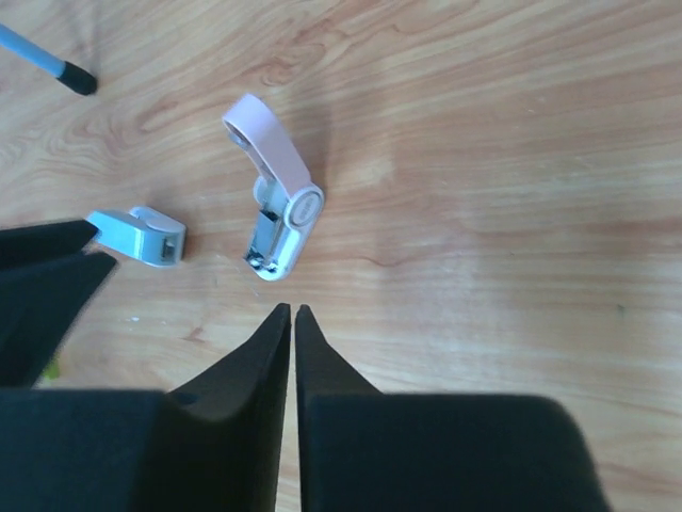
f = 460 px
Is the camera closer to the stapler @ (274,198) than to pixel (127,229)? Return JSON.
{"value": true}
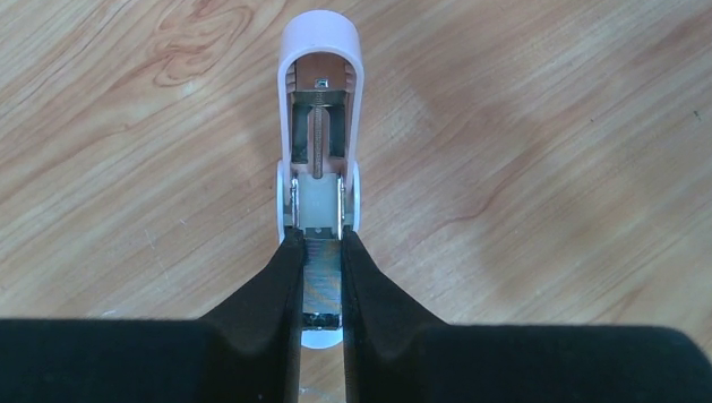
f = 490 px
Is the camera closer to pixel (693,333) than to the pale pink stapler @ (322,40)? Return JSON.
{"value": false}
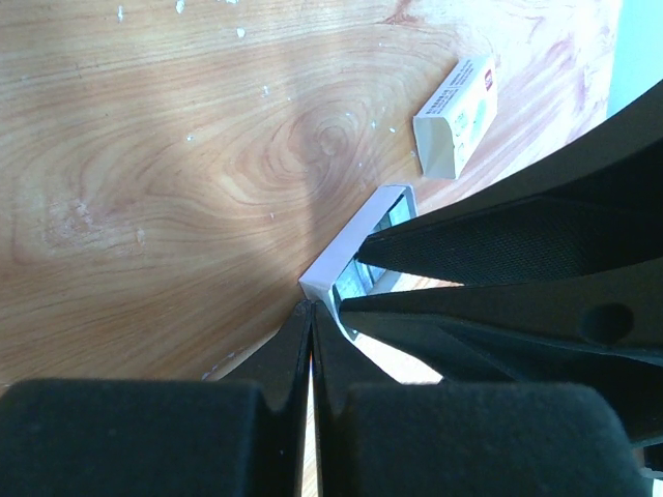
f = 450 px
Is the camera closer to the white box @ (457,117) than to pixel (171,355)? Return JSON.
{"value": false}
